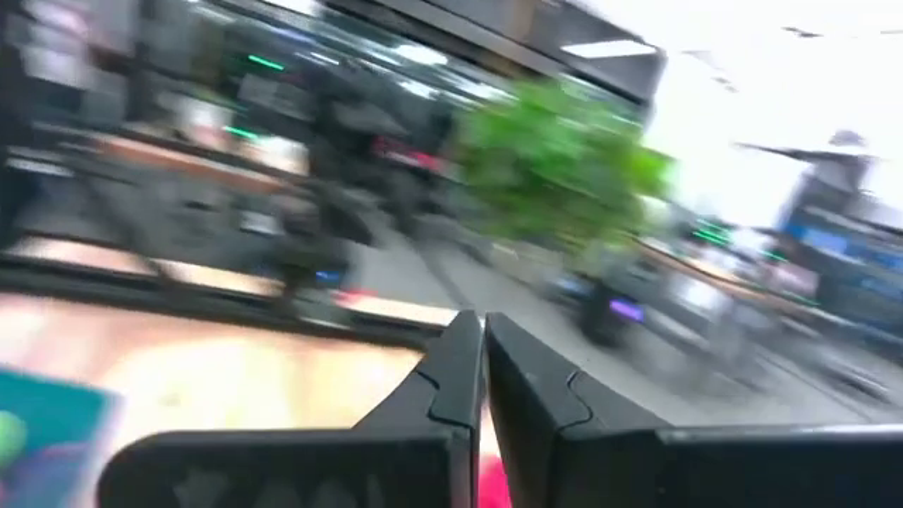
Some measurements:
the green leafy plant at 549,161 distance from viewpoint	419 mm
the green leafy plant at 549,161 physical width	210 mm
